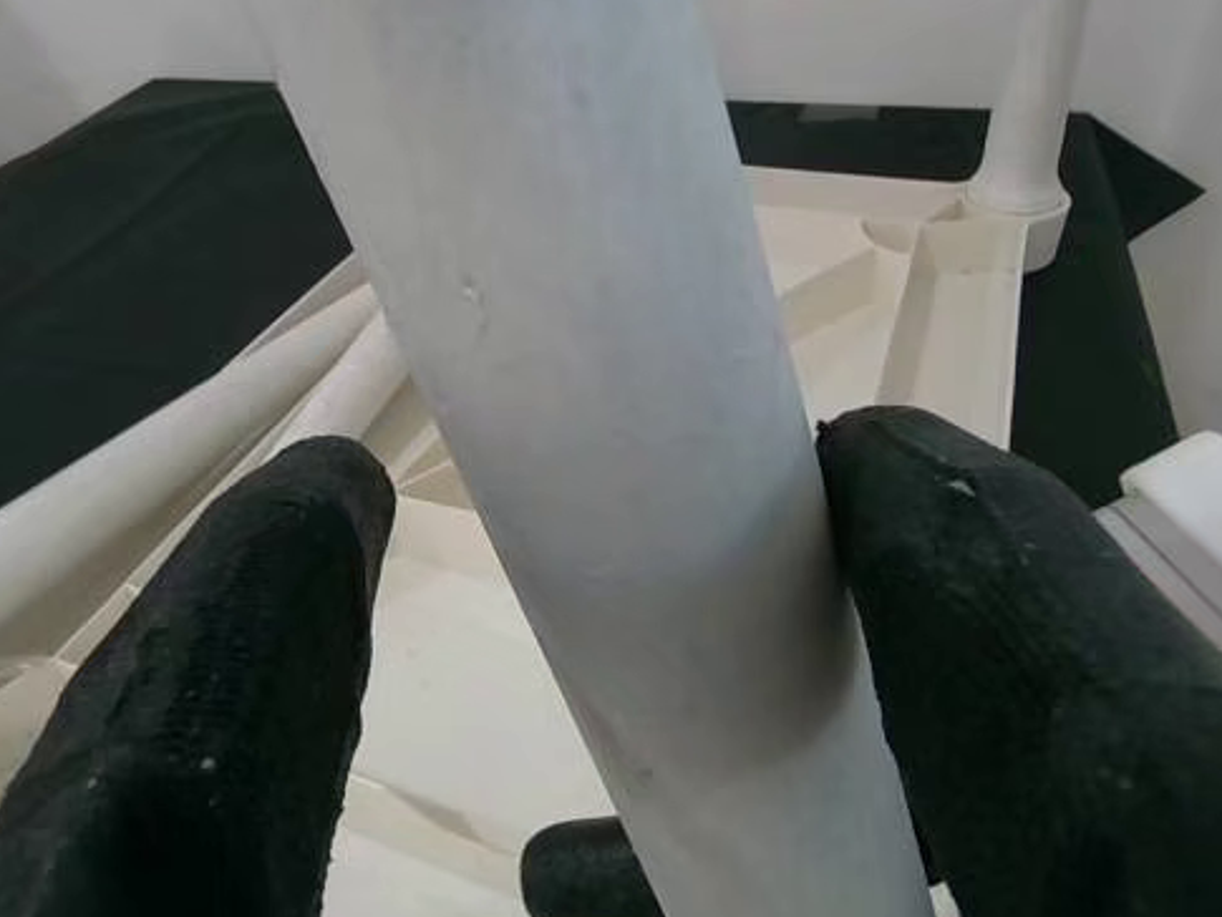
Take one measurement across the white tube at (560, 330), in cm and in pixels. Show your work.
Physical size ≈ 3.0 cm
Endpoints: (423, 393), (756, 242)
Apparent size = √((756 - 423)² + (393 - 242)²) = 366 px
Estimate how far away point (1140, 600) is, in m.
0.06
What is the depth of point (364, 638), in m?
0.09
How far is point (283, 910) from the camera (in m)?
0.07
